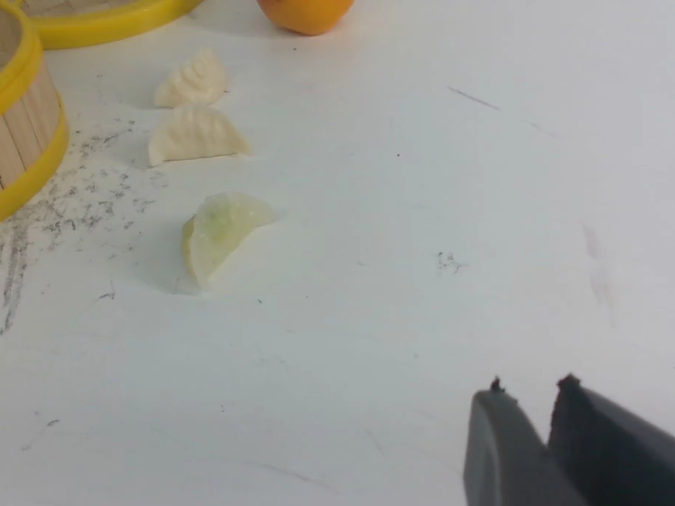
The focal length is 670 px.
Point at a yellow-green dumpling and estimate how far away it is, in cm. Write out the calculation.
Position in the image: (217, 228)
Opposite edges: (185, 264), (252, 197)
Size in the image = sqrt((252 - 185)^2 + (264 - 197)^2) = 95 px
True size ≈ 4.7 cm
Depth = focal length * true size / size in the image = 670 * 4.7 / 95 = 33.1 cm
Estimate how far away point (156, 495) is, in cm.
23.6
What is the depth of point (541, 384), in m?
0.251
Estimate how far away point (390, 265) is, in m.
0.306
